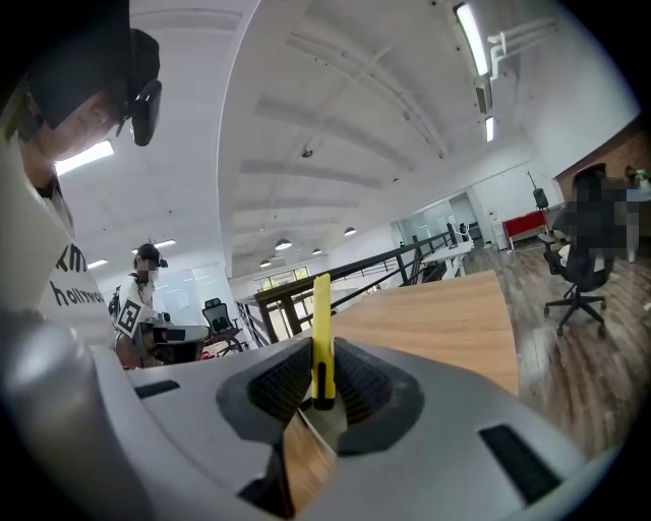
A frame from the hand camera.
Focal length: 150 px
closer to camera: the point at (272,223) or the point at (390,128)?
point at (390,128)
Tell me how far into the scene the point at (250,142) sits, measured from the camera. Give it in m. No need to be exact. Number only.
2.3
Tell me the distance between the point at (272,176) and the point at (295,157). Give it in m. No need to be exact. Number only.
0.8
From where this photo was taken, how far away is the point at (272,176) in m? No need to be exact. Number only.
3.4
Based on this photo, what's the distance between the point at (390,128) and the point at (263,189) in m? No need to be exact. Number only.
3.5
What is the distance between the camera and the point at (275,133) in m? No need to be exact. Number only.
2.3
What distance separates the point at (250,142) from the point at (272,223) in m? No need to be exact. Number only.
3.2
